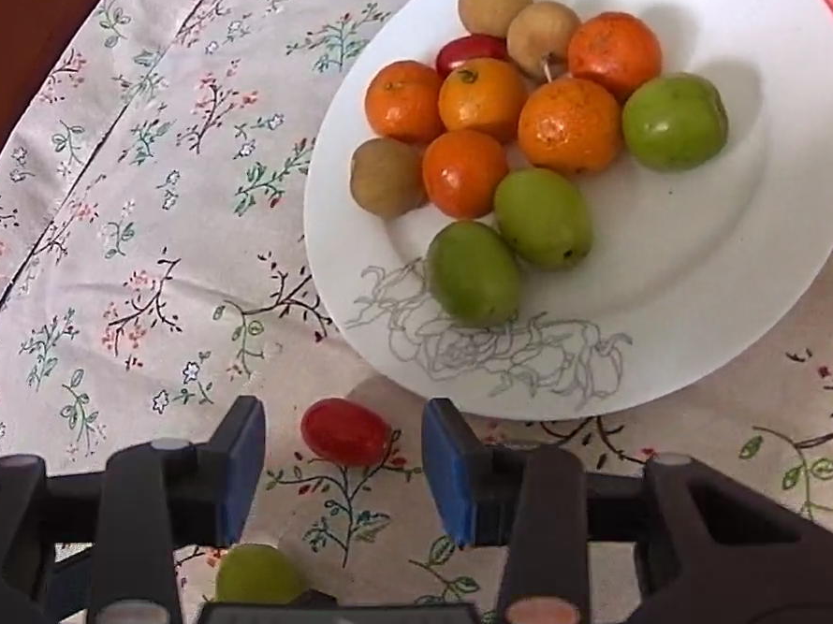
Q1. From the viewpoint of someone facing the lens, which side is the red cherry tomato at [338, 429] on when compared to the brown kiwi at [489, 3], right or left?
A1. right

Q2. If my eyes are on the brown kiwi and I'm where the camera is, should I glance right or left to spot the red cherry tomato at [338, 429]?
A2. left

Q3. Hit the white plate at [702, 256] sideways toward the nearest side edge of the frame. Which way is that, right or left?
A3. right

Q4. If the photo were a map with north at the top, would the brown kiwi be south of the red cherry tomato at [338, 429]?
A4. no

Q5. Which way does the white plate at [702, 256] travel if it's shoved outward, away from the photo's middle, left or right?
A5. right

